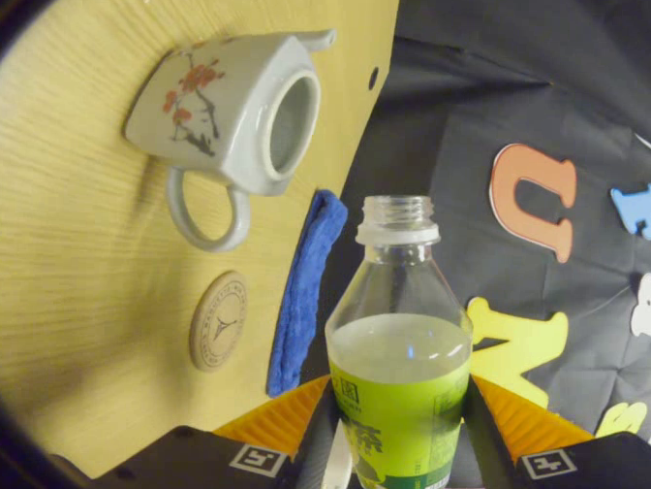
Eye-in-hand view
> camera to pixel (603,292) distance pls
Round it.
67 centimetres
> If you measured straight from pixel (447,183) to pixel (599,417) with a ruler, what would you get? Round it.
101 centimetres
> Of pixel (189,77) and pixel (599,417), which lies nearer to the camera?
pixel (189,77)
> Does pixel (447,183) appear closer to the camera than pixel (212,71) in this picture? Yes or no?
no
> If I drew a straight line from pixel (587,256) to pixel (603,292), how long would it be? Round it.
15 centimetres
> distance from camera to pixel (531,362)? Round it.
63 centimetres
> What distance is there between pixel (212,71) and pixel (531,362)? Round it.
89 centimetres
